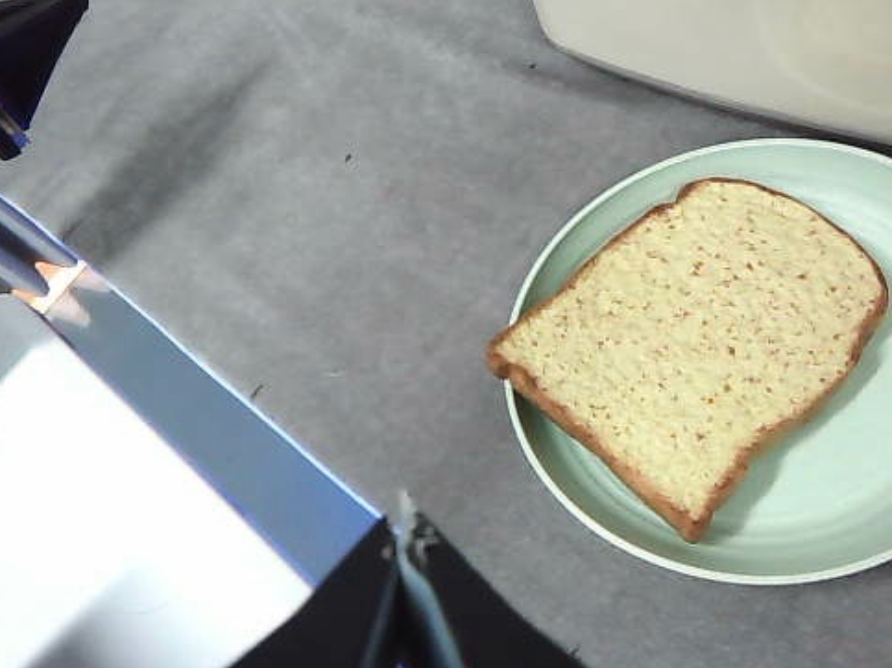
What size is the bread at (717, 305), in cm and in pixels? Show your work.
Real size ~ 14.0 cm
Edge pixels: (588, 447), (808, 208)
Apparent size = sqrt((808 - 588)**2 + (447 - 208)**2) = 325 px
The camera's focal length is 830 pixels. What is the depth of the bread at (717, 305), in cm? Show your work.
Distance from the camera = focal length * real size / apparent size = 830 * 14.0 / 325 = 35.8 cm
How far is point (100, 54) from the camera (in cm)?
65.9
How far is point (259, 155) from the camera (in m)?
0.54
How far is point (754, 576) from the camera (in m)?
0.31
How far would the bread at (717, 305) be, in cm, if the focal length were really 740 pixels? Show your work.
Distance from the camera = focal length * real size / apparent size = 740 * 14.0 / 325 = 31.9 cm
